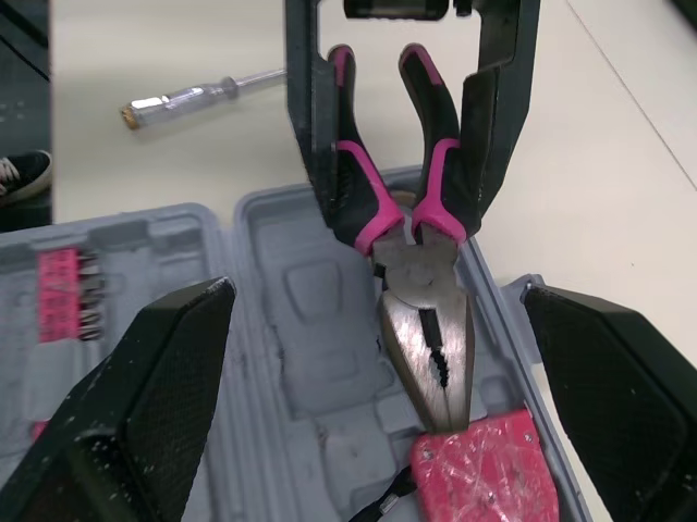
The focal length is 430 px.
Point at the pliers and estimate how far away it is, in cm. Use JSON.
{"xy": [425, 310], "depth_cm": 11.6}
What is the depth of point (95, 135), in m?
0.261
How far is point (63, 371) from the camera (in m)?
0.181
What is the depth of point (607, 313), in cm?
7.3
